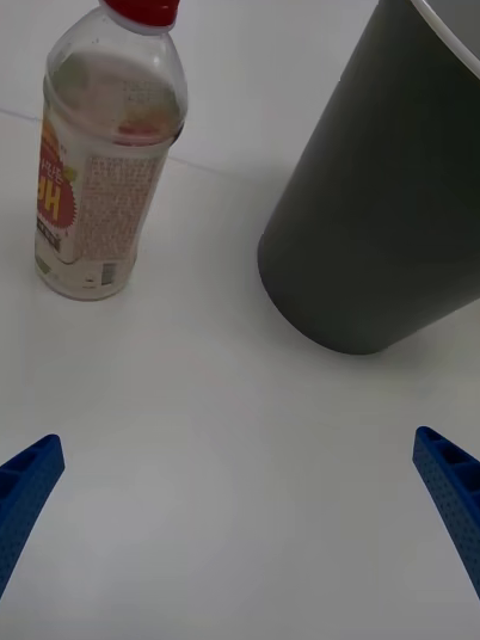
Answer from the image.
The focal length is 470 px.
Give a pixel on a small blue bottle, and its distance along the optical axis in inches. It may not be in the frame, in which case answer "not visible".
not visible

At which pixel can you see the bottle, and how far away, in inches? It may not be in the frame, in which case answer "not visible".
(103, 127), 8.3 in

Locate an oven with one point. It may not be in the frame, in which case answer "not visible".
not visible

